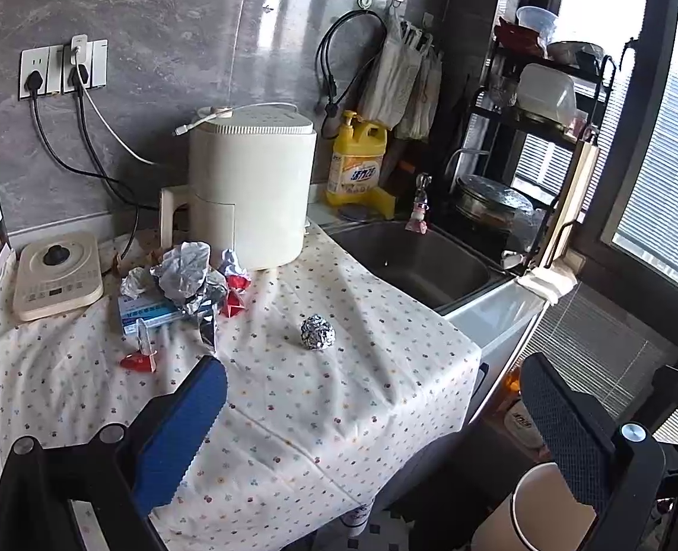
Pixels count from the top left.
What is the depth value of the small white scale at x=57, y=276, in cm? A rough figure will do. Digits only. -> 48
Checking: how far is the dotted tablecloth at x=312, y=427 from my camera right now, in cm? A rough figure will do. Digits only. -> 39
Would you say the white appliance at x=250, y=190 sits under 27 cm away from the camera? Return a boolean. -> false
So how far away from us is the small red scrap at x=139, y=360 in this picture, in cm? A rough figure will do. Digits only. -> 40
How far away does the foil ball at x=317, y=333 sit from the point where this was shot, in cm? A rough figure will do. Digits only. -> 49
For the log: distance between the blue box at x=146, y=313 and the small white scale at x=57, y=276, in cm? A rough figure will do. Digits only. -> 21
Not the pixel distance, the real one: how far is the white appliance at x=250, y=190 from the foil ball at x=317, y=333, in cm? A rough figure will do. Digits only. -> 24
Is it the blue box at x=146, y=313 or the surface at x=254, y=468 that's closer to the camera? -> surface at x=254, y=468
